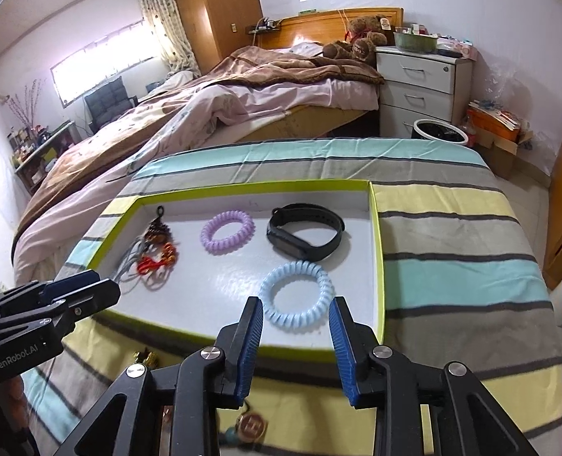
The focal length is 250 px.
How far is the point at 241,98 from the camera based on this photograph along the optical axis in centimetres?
81.1

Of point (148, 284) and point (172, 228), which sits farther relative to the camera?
point (172, 228)

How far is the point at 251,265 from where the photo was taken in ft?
0.691

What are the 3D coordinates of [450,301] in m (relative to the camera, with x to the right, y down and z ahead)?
(0.122, 0.052, 0.147)

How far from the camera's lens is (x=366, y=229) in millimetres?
214

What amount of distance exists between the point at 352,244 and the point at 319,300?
6.3 cm

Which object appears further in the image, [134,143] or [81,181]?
[134,143]

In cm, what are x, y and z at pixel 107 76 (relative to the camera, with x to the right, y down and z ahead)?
(-189.7, -166.5, 188.4)

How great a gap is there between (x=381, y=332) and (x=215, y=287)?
136 mm

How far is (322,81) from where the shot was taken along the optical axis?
0.942 m

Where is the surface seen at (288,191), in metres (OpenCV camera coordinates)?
(0.007, -0.035, 0.240)

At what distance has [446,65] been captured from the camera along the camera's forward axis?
2.313 feet

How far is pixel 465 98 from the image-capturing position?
34.92 inches

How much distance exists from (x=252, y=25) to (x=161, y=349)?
101.88 inches

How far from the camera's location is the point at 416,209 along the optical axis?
0.220 m

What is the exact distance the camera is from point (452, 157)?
270 mm

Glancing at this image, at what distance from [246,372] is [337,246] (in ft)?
0.470

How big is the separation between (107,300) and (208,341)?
7.8 cm

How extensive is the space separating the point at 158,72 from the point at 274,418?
3117mm

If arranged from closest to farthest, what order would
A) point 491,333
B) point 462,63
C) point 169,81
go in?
point 491,333 < point 462,63 < point 169,81

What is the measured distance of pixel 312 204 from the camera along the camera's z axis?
0.744ft

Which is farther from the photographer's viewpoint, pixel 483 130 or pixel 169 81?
pixel 169 81

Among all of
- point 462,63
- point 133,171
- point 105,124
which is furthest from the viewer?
point 105,124
